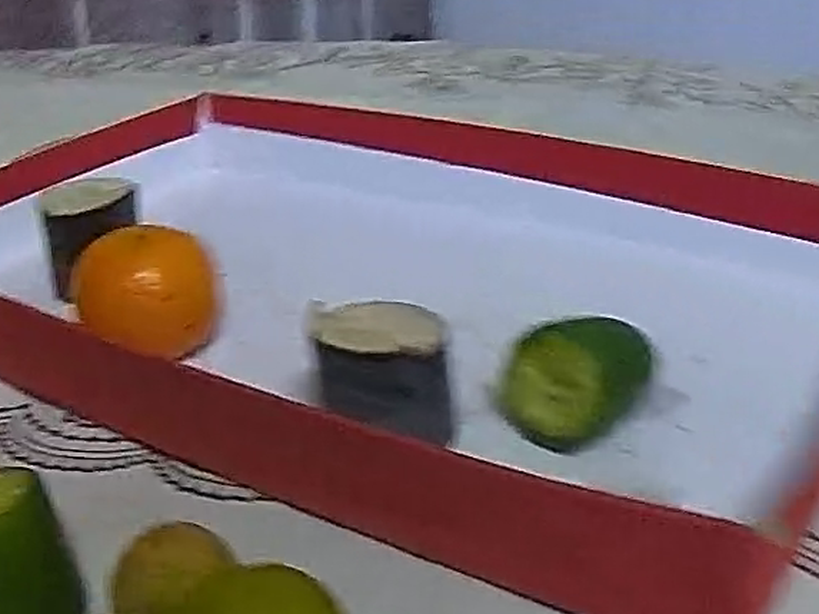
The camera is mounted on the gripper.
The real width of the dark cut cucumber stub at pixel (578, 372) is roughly 4 centimetres.
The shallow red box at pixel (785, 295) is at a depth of 34 centimetres.
